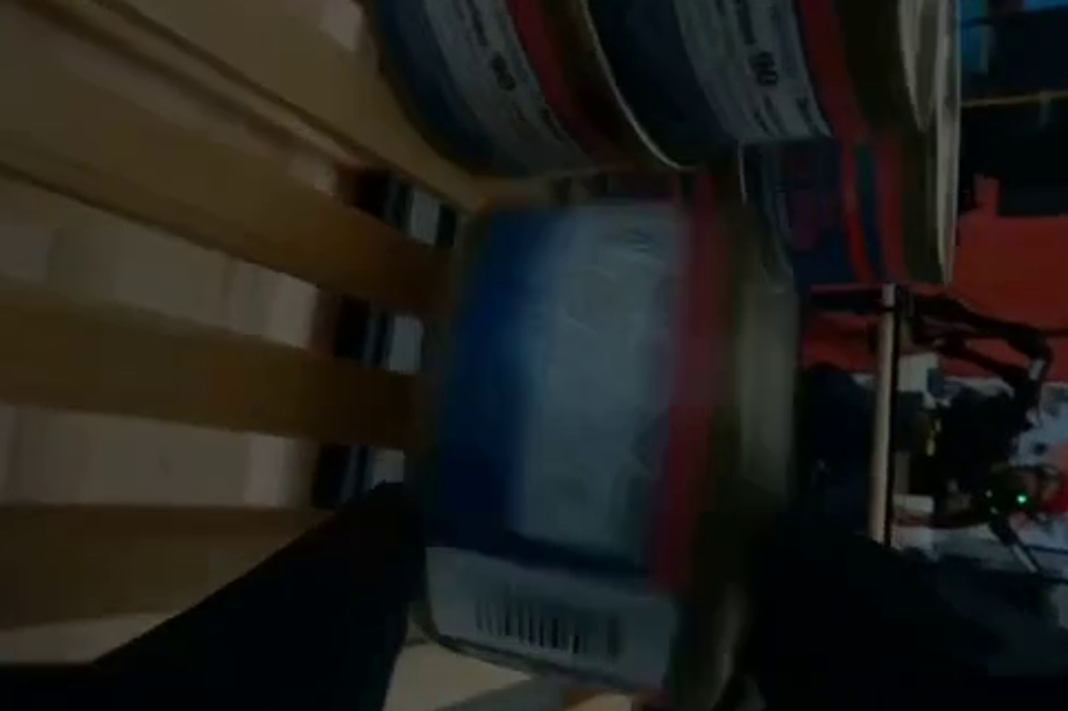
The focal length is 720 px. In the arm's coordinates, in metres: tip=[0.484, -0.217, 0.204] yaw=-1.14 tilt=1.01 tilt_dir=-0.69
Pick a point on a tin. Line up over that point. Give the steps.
Tin: at (592, 459)
Spot straight below the gripper: (376, 484)
Offset right in the picture ≈ -0.022 m, after correcting for the viewing angle (in raw pixels, the point is right of the landing spot)
Offset up in the picture ≈ 0.009 m
Picture right, in the arm's axes = (cos(yaw), sin(yaw)) = (cos(-1.14), sin(-1.14)) = (0.418, -0.909)
Picture up, in the arm's axes = (-sin(yaw), cos(yaw)) = (0.909, 0.418)
Move = offset right × picture right + offset up × picture up = -0.022 × (0.418, -0.909) + 0.009 × (0.909, 0.418) = (-0.001, 0.024) m
Goal = tip + move = (0.484, -0.217) + (-0.001, 0.024) = (0.483, -0.193) m
Length of the move = √((-0.001)² + 0.024²) = 0.024 m
Lined up before moving (within 0.02 m)? 0.024 ≥ 0.02, so no
